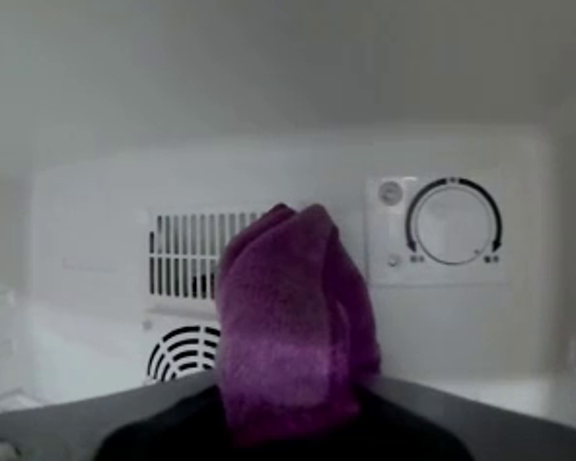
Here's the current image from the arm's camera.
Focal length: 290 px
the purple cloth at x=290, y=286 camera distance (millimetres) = 95
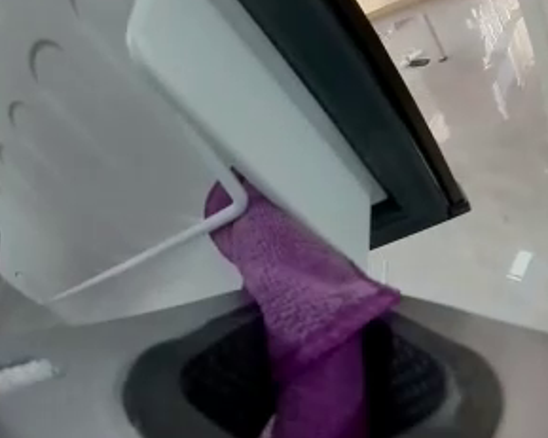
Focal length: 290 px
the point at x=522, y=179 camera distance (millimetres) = 875
